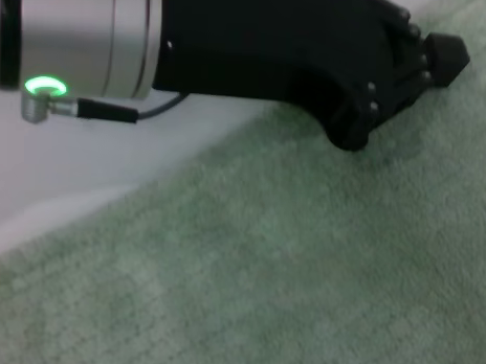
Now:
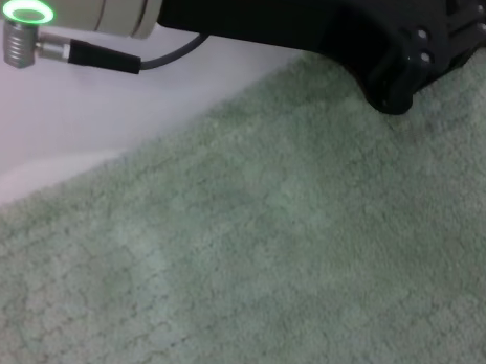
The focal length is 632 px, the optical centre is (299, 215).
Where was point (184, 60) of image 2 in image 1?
[175, 111]
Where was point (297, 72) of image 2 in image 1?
[272, 118]
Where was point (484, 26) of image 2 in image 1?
[427, 73]
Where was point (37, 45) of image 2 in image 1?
[49, 104]
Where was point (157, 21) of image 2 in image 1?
[152, 86]
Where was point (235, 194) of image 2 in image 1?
[221, 226]
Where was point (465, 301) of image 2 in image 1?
[418, 312]
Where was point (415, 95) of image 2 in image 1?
[371, 136]
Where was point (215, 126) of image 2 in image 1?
[202, 168]
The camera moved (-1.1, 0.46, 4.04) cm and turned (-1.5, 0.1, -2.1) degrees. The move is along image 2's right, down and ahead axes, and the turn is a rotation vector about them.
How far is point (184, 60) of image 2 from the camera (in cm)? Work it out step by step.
Match in image 1: (175, 111)
Lens distortion: small
Corrected for the turn = (175, 111) rotated by (1.5, -0.1, 2.1) degrees = (177, 89)
Shift in y = 89 - 60 = 29 px
Pixels from centre = 89 - 215 = -126 px
Depth = (focal length × move down - pixels from centre × move ahead) / shift = (632 × 0.46 - (-126) × 4.04) / 29 = (290.72 - (-509.04)) / 29 = 799.76 / 29 = 27.6 cm
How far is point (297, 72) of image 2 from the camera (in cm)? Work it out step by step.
Match in image 1: (272, 118)
Lens distortion: small
Corrected for the turn = (272, 118) rotated by (1.5, -0.1, 2.1) degrees = (275, 100)
Shift in y = 100 - 72 = 28 px
Pixels from centre = 100 - 215 = -115 px
Depth = (focal length × move down - pixels from centre × move ahead) / shift = (632 × 0.46 - (-115) × 4.04) / 28 = (290.72 - (-464.6)) / 28 = 755.32 / 28 = 27.0 cm
